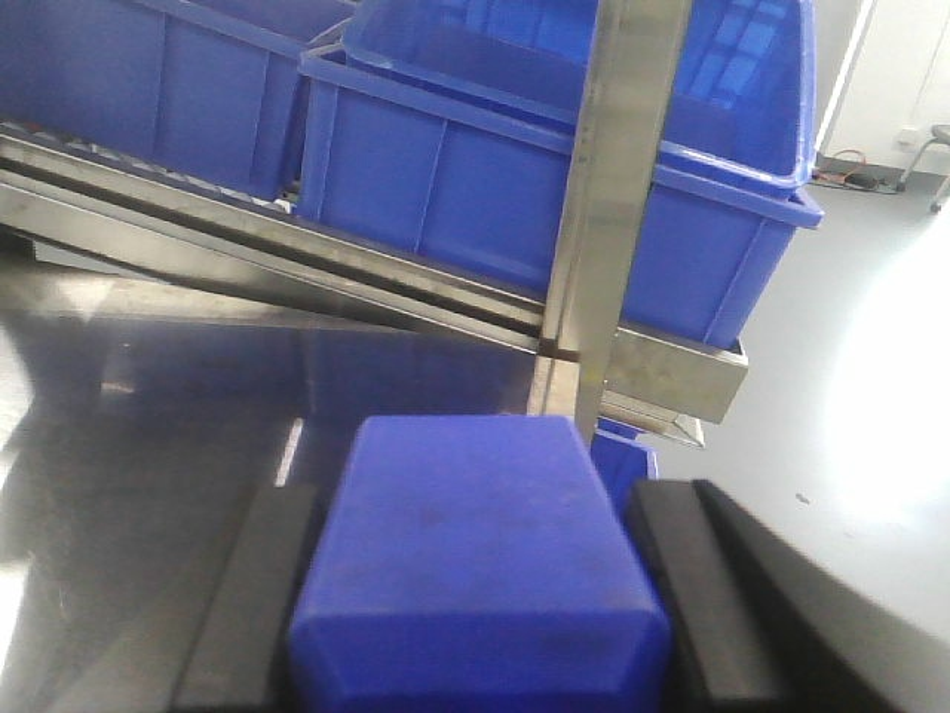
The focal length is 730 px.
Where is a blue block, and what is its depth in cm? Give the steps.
Pixel: (477, 580)
Edge pixels: (313, 564), (639, 564)
Size in the image = 639 - 313 = 326 px
Real size ≈ 3.7 cm
Depth = focal length × real size / size in the image = 730 × 3.7 / 326 = 8.3 cm
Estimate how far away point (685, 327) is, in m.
0.68
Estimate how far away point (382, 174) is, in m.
0.67
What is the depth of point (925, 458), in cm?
186.5
